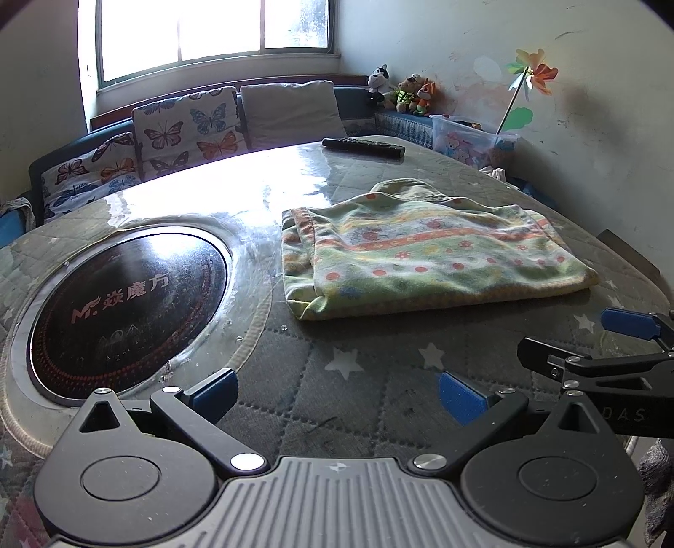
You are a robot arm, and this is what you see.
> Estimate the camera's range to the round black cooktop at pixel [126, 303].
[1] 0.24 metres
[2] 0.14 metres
1
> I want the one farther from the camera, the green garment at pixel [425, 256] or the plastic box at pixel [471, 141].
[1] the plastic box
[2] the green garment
1
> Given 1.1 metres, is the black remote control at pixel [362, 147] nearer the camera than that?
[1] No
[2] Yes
2
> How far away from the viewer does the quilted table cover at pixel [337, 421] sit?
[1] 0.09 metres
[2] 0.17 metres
2
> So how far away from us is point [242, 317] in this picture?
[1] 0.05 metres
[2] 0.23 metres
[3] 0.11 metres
2
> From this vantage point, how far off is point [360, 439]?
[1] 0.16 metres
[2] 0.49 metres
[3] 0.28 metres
1
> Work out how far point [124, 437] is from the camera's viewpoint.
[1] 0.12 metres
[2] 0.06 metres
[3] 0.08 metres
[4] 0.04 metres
2
